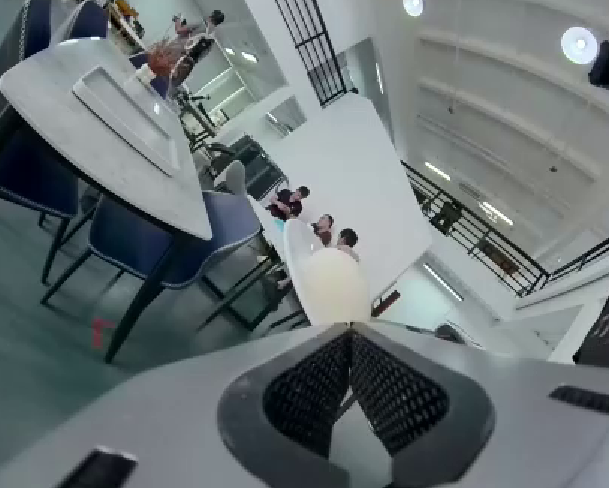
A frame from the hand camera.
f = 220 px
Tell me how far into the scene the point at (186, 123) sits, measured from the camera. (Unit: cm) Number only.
299.5
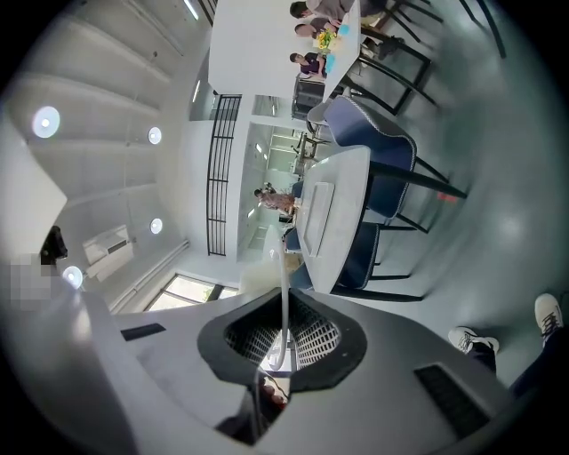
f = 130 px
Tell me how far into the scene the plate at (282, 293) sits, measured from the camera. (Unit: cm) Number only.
9.4
